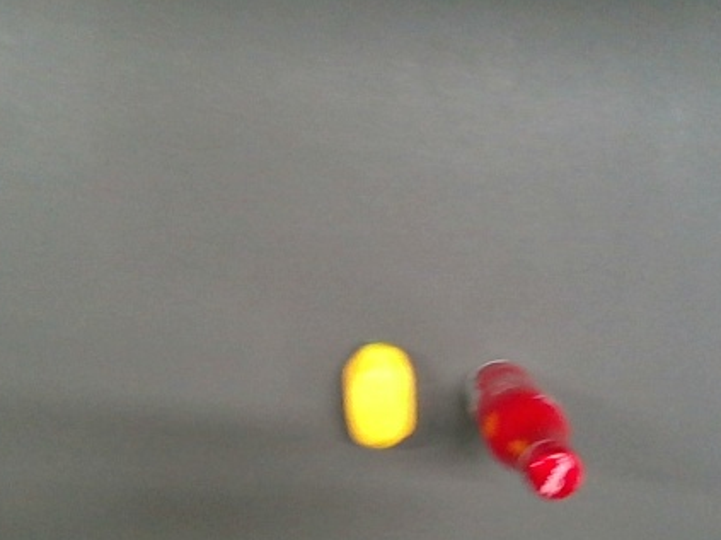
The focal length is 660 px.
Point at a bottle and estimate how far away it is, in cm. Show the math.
Pixel: (520, 421)
Edge pixels: (496, 458), (554, 403)
Size in pixels = √((554 - 496)² + (458 - 403)²) = 80 px
Real size ≈ 4.8 cm
Depth = focal length × real size / size in pixels = 660 × 4.8 / 80 = 39.6 cm
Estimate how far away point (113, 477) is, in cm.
53.4
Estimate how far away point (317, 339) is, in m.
0.509
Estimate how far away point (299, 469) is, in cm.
52.9
